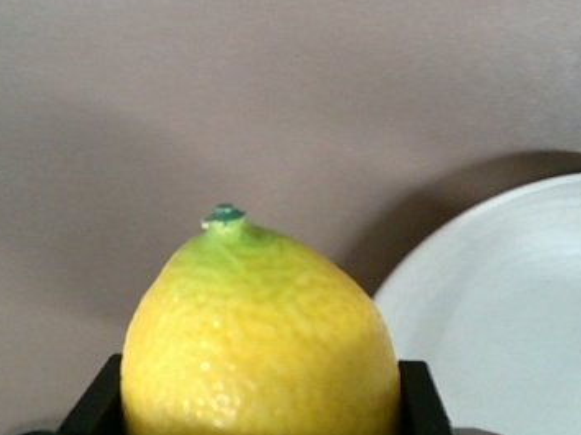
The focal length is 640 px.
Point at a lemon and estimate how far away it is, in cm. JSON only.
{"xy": [255, 380], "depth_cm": 13.0}
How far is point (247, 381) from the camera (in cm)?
13.0
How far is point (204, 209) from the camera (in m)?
0.257
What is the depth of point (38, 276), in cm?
26.1
